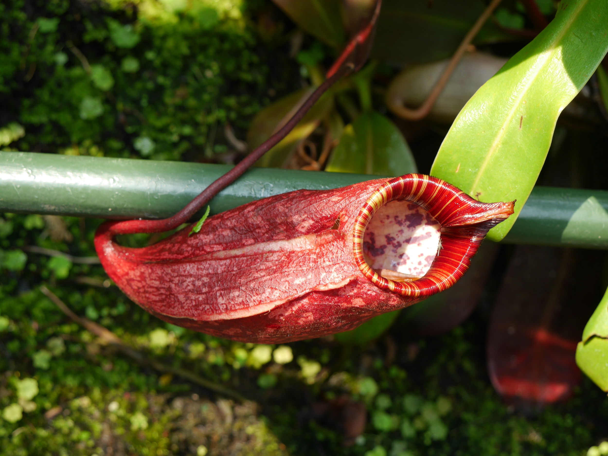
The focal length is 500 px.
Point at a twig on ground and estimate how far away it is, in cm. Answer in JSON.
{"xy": [135, 353], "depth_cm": 24.8}
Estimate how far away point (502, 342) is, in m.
0.270
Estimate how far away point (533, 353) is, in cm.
26.9
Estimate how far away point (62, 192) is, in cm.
14.3
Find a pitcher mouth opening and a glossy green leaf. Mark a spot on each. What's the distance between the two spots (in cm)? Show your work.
Pitcher mouth opening: at (427, 221), depth ≈ 15.0 cm
Glossy green leaf: at (372, 149), depth ≈ 22.1 cm
Offset across the image ≈ 3.3 cm
Depth offset = 22.1 − 15.0 = 7.1 cm
Distance = √(offset across the image² + depth offset²) = √(3.3² + 7.1²) = 7.8 cm
